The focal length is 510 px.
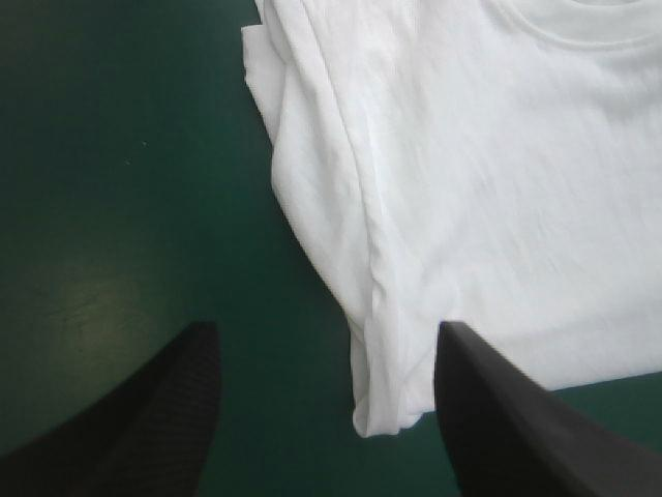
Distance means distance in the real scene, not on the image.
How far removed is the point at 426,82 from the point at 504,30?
0.159ft

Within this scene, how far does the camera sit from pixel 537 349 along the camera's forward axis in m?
0.276

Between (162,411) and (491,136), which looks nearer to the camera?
(162,411)

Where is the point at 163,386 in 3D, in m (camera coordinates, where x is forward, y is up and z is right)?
(0.087, -0.028, -0.027)

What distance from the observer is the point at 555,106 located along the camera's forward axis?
10.68 inches

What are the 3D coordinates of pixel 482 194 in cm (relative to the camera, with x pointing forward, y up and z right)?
(27.3, 1.5, 8.3)

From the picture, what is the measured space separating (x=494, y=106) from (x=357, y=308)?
129mm

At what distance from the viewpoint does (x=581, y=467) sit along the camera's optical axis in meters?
0.065

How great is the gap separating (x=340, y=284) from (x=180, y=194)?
0.321ft

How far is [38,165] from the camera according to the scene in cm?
26.6

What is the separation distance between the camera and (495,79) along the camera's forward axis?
270mm

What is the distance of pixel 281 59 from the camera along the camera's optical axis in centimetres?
26.4

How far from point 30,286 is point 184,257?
80 millimetres

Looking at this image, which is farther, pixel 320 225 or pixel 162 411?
pixel 320 225

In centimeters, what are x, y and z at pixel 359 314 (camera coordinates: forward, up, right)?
(24.3, -4.3, 1.5)

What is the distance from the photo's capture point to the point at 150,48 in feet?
0.873

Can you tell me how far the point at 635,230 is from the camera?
27.6 cm

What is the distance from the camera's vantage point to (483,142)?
27.2cm

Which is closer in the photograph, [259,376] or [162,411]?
[162,411]

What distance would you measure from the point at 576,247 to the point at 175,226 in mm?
213
